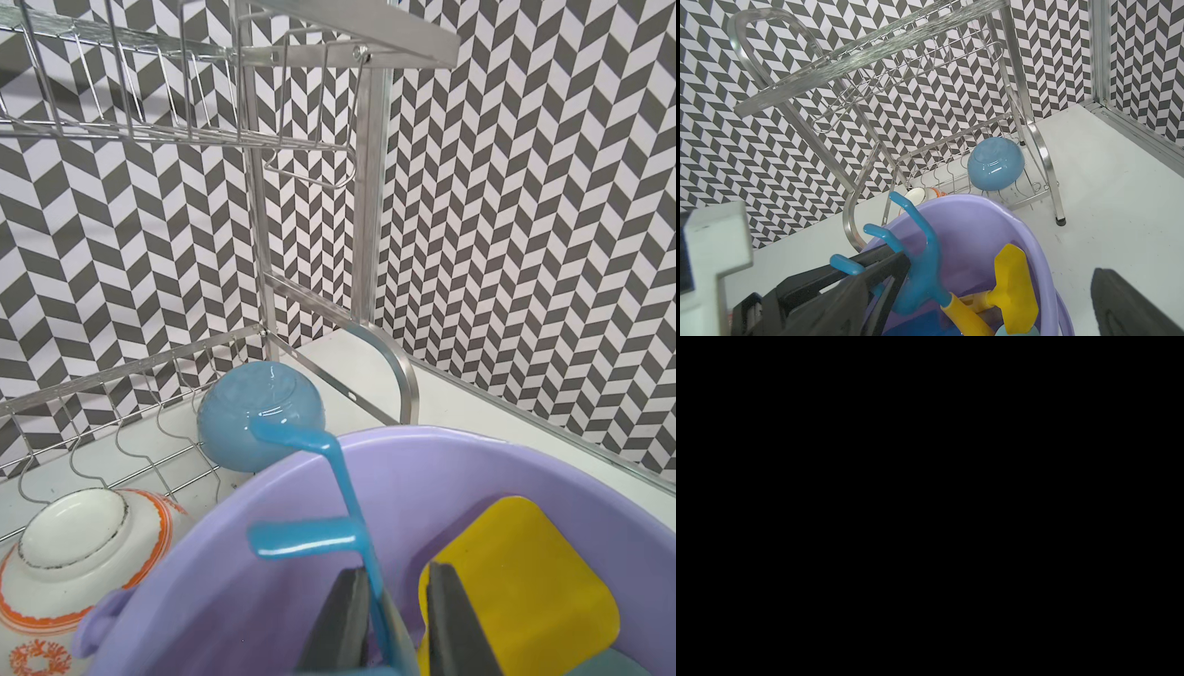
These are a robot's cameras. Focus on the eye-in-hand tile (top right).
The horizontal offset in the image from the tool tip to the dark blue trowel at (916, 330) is 53 millimeters to the left.
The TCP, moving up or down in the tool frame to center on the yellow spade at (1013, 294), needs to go 101 millimeters down.
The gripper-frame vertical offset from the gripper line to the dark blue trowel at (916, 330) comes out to 193 millimeters down.
